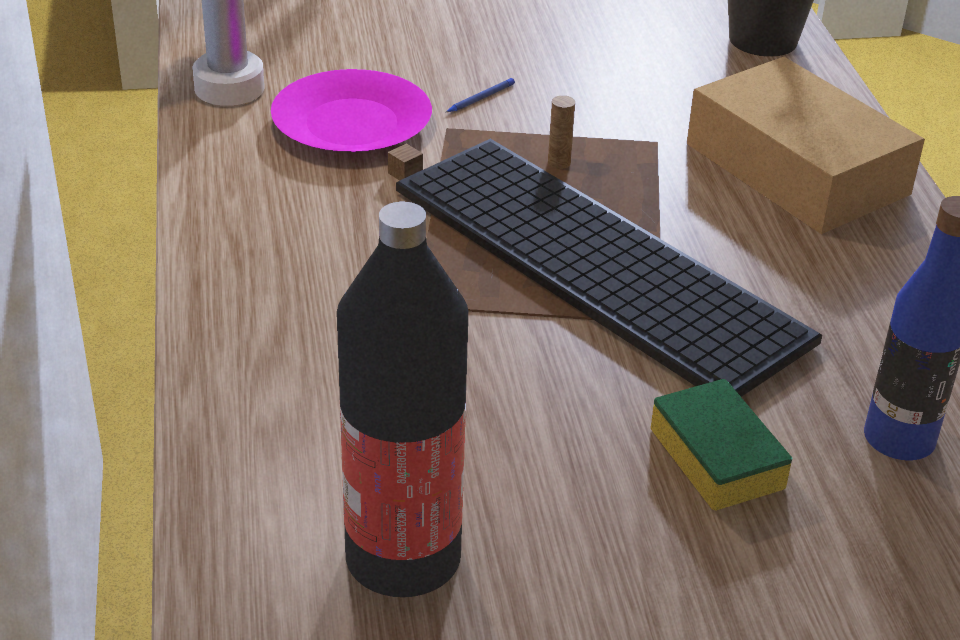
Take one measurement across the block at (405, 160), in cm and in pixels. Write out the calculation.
Actual size ≈ 3.8 cm
Edges: (388, 168), (422, 153)
Apparent size = √((422 − 388)² + (168 − 153)²) = 37 px
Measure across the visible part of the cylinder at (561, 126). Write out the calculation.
Actual size ≈ 7.7 cm
Edges: (559, 168), (563, 95)
Apparent size = √((563 − 559)² + (168 − 95)²) = 73 px
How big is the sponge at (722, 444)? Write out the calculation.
Actual size ≈ 11.1 cm
Edges: (681, 391), (761, 495)
Apparent size = √((761 − 681)² + (495 − 391)²) = 131 px
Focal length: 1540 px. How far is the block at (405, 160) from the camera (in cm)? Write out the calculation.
Distance = focal length × actual size ÷ apparent size = 1540 × 3.8 ÷ 37 = 158.2 cm
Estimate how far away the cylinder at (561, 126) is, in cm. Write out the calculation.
Distance = focal length × actual size ÷ apparent size = 1540 × 7.7 ÷ 73 = 162.4 cm
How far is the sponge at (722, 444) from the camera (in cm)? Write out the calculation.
Distance = focal length × actual size ÷ apparent size = 1540 × 11.1 ÷ 131 = 130.5 cm
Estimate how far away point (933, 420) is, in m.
1.244
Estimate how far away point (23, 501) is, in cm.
171.6
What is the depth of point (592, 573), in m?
1.159
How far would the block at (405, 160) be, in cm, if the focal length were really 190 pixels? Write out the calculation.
Distance = focal length × actual size ÷ apparent size = 190 × 3.8 ÷ 37 = 19.5 cm
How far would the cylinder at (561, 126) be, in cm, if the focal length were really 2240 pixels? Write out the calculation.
Distance = focal length × actual size ÷ apparent size = 2240 × 7.7 ÷ 73 = 236.3 cm
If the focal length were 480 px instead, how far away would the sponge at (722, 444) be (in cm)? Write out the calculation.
Distance = focal length × actual size ÷ apparent size = 480 × 11.1 ÷ 131 = 40.7 cm
